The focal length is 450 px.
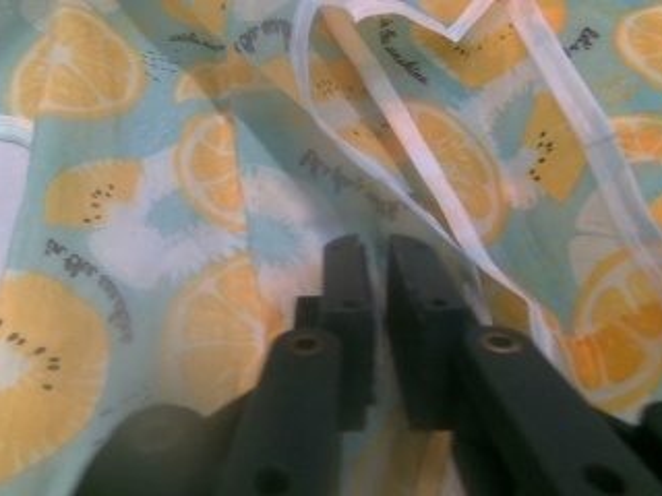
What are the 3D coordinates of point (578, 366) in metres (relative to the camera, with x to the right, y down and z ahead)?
(0.049, 0.023, 0.088)

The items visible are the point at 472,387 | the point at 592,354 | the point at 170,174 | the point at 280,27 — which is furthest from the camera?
the point at 280,27

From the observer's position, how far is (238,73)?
0.439 feet

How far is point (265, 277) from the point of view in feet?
0.307

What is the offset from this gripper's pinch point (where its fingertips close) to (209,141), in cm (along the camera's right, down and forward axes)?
(-4.2, -3.4, 0.6)

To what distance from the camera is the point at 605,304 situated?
90 mm

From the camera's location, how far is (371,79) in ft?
0.429

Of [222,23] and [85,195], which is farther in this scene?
[222,23]

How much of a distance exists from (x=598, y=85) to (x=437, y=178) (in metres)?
0.072

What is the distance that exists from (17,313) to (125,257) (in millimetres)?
22

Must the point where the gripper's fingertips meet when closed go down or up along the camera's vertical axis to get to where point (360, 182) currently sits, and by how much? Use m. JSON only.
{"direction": "up", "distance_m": 0.022}

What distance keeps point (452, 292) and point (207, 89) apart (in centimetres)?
9.7

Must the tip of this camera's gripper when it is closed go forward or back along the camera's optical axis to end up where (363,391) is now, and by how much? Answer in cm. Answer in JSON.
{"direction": "back", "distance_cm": 3.5}

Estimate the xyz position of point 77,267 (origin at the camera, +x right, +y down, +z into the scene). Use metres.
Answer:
(-0.051, 0.004, 0.091)

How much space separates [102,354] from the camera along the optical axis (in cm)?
8.5

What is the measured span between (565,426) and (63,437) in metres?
0.080

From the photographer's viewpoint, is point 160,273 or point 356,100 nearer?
point 160,273

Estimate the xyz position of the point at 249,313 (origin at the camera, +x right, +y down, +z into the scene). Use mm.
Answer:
(-16, 13, 89)

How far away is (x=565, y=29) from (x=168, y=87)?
13.2 centimetres

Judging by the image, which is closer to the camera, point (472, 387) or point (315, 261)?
point (472, 387)

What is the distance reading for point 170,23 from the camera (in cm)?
14.7

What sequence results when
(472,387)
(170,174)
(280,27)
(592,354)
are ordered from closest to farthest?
(472,387)
(592,354)
(170,174)
(280,27)

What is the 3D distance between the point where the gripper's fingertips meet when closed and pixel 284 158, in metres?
0.037

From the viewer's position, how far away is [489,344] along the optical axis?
71 millimetres

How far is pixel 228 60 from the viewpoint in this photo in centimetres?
13.8

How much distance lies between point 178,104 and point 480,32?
0.092 m

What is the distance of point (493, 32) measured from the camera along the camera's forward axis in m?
0.134
